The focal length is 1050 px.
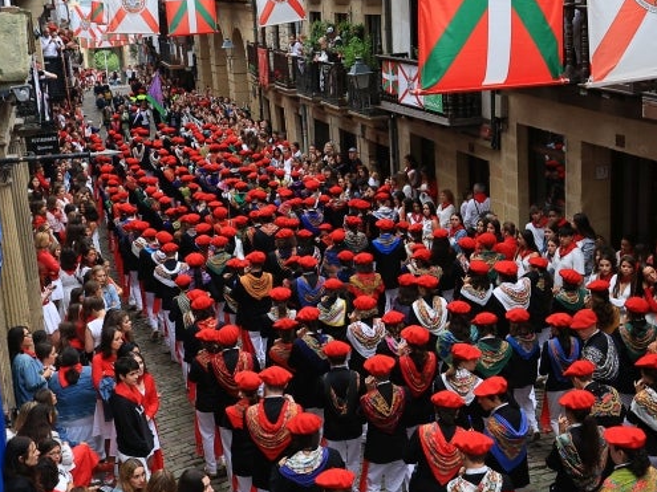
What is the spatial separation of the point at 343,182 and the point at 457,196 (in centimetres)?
298

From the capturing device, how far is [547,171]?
18.5m

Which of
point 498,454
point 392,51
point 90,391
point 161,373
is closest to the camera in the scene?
point 498,454

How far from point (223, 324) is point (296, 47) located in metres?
16.9

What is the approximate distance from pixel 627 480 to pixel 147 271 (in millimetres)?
9942

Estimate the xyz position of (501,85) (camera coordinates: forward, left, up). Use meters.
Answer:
(8.57, -1.41, 1.31)

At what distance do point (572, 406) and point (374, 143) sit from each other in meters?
19.6

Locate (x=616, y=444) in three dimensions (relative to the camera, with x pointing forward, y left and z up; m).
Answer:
(6.87, -1.89, -1.31)

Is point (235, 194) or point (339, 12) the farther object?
point (339, 12)

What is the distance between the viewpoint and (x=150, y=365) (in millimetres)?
14936

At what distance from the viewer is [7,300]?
13.5 meters

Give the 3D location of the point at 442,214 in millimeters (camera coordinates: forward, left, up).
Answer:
(17606, -1916, 533)

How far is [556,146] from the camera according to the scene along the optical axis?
18.0m

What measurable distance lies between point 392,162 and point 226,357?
15654 millimetres

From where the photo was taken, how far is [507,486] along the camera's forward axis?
784 cm

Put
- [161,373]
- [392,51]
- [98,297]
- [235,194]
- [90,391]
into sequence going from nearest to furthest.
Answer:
[90,391] < [98,297] < [161,373] < [235,194] < [392,51]

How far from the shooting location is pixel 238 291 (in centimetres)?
1304

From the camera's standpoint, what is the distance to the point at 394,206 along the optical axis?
60.8 ft

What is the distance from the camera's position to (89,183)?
26.2 meters

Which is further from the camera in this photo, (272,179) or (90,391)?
(272,179)

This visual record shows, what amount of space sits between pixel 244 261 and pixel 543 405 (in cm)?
439

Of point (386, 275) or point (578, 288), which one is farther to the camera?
point (386, 275)

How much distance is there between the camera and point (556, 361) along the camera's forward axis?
31.2 ft
